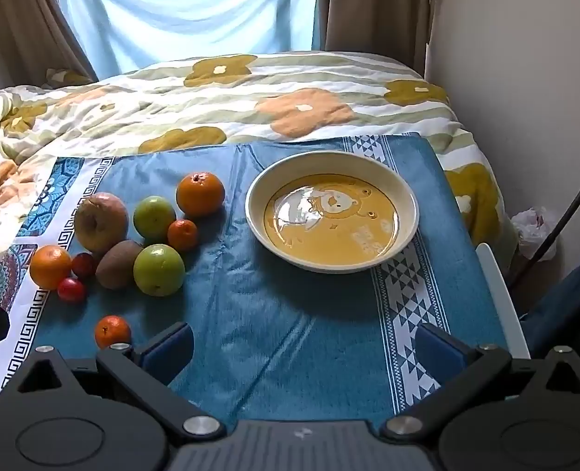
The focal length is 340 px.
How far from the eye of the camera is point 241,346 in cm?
31.0

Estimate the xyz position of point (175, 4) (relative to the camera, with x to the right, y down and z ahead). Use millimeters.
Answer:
(-568, -1131, 1346)

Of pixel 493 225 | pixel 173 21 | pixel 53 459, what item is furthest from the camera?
pixel 173 21

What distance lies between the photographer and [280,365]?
0.297 metres

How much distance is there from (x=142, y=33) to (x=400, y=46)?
50.38 inches

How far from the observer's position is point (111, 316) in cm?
30.9

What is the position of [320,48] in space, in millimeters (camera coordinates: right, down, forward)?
(142, -919, 1517)

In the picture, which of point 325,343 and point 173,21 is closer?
point 325,343

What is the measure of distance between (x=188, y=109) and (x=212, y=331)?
2.975 ft

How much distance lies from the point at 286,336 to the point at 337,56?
1.260 meters

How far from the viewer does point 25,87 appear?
1.211m

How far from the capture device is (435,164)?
481 millimetres

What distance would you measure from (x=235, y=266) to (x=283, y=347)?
109 millimetres

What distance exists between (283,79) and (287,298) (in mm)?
997

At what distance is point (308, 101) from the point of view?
1.016 m

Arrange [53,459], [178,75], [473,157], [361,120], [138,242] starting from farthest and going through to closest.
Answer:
[178,75] → [361,120] → [473,157] → [138,242] → [53,459]

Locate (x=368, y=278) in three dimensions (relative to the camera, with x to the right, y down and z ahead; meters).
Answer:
(0.083, 0.046, 0.361)

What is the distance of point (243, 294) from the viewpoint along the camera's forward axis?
1.145 feet

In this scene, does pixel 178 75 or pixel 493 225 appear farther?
pixel 178 75

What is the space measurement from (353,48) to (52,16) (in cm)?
153.4

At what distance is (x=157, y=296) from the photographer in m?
0.352

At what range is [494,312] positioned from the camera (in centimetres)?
30.9

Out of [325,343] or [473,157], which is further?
[473,157]
